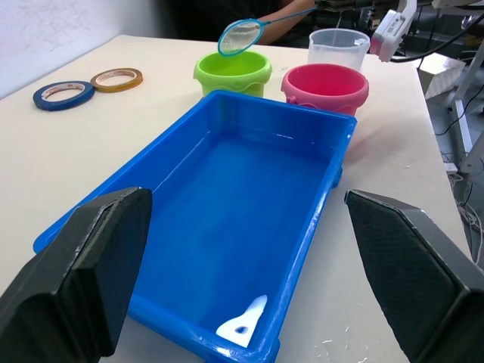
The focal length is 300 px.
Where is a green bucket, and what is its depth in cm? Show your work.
Pixel: (249, 79)
Edges: (194, 72), (270, 73)
Apparent size = sqrt((270 - 194)^2 + (73 - 72)^2) = 76 px
Actual size: about 10.1 cm
Depth = focal length * actual size / apparent size = 300 * 10.1 / 76 = 39.9 cm
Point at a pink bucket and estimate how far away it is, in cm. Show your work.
Pixel: (331, 87)
Edges: (284, 78), (367, 94)
Apparent size = sqrt((367 - 284)^2 + (94 - 78)^2) = 85 px
Actual size: about 10.2 cm
Depth = focal length * actual size / apparent size = 300 * 10.2 / 85 = 36.0 cm
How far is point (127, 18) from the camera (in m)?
0.851
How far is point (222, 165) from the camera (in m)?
0.358
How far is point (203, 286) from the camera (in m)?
0.231
